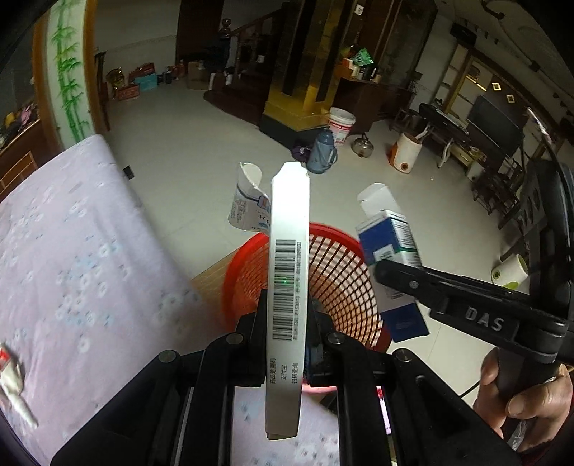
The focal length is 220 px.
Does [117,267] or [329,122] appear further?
[329,122]

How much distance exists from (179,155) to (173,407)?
1.933 metres

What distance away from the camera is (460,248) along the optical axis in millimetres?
1627

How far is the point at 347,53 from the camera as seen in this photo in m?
1.360

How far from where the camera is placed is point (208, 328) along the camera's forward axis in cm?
21.2

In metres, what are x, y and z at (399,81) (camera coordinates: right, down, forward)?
(2.193, -3.032, 3.015)

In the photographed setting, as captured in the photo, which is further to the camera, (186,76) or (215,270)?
(186,76)

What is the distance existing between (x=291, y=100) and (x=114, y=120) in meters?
2.337

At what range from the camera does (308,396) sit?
7.51 inches

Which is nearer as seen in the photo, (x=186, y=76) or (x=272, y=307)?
(x=272, y=307)

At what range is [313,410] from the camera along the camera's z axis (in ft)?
0.583

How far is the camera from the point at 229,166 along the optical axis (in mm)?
1606

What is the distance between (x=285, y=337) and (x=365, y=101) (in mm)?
2633

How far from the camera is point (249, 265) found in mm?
260

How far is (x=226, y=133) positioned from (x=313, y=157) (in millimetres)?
930

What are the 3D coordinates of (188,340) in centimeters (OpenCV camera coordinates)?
(-10.1, 10.7, 19.7)

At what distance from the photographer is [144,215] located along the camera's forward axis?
29.7 cm

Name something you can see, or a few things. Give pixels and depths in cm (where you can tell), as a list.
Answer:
- red mesh basket (341, 280)
- blue flask (323, 151): 155.5 cm
- lilac flowered cloth (72, 251)
- white bucket (341, 123): 192.3 cm
- barcode (288, 272): 7.4 cm
